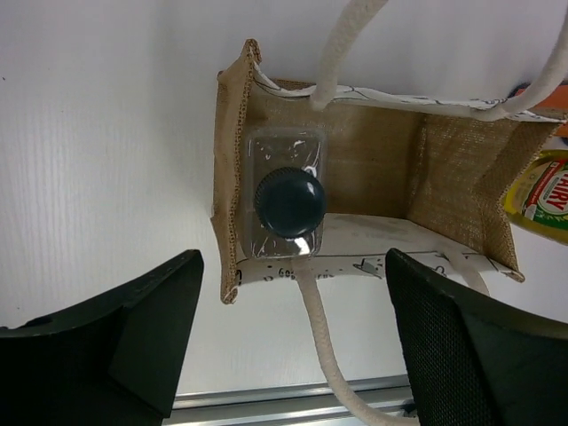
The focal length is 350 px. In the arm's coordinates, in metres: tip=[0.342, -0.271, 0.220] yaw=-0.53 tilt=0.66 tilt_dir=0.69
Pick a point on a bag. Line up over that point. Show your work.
Bag: at (421, 168)
Spot straight below the gripper: (278, 239)
Offset right in the image: about 0.180 m
Offset up in the image: about 0.012 m
Image right, in the arm's axes = (cos(yaw), sin(yaw)) = (cos(-0.53), sin(-0.53)) = (0.863, -0.506)
Image up, in the arm's axes = (-sin(yaw), cos(yaw)) = (0.506, 0.863)
Move = offset right * image right + offset up * image up = 0.180 * (0.863, -0.506) + 0.012 * (0.506, 0.863) = (0.161, -0.081) m
Goal = tip + move = (0.342, -0.271) + (0.161, -0.081) = (0.503, -0.352) m
Distance to move = sqrt(0.161^2 + (-0.081)^2) = 0.180 m
Lined up before the move (within 0.02 m)? 0.180 >= 0.02, so no
